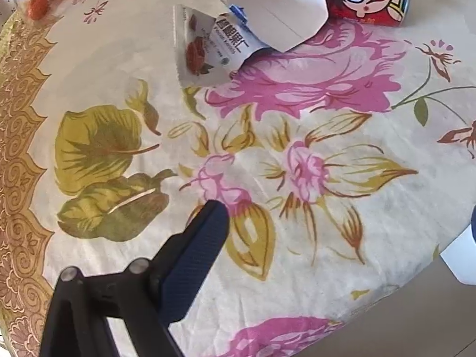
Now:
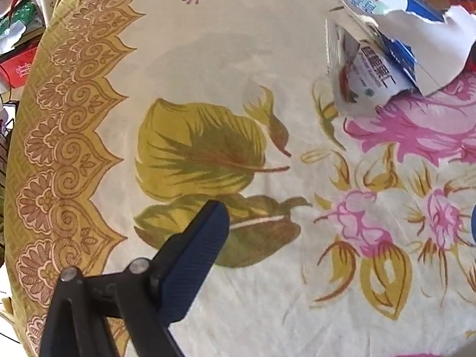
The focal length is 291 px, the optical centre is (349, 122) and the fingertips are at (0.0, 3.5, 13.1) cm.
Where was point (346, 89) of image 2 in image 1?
[197, 63]
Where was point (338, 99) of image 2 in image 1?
[184, 74]
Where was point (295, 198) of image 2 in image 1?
[163, 171]
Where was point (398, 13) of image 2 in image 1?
out of view
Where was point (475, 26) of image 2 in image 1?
out of view
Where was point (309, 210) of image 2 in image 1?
[175, 180]
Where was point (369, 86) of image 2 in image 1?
[225, 55]
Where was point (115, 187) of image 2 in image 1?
[43, 193]
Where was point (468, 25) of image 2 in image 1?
out of view
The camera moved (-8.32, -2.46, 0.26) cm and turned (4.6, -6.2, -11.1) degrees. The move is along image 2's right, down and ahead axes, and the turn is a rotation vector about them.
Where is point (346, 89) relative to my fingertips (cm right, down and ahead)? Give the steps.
Match in image 1: (197, 63)
Lens distortion: too large to triangulate
Depth by eye ≈ 21.4 cm
Right of the camera = (x − centre x) × depth / focal length = (346 − 349) × 21.4 / 291 = -0.2 cm
Down from the camera = (y − centre y) × depth / focal length = (89 − 122) × 21.4 / 291 = -2.4 cm
From the fingertips = (right, down, depth) − fingertips = (-0.2, -2.4, 21.4) − (0.0, 3.5, 13.1) = (-0.2, -5.9, 8.3) cm
Would the fingertips close on that exact spot? no
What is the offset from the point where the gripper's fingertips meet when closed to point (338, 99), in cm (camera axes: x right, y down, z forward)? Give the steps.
Match in image 1: (184, 74)
Lens distortion: too large to triangulate
Depth by eye ≈ 20.3 cm
Right of the camera = (x − centre x) × depth / focal length = (338 − 349) × 20.3 / 291 = -0.8 cm
Down from the camera = (y − centre y) × depth / focal length = (99 − 122) × 20.3 / 291 = -1.6 cm
From the fingertips = (right, down, depth) − fingertips = (-0.8, -1.6, 20.3) − (0.0, 3.5, 13.1) = (-0.8, -5.1, 7.2) cm
Would the fingertips close on that exact spot? no
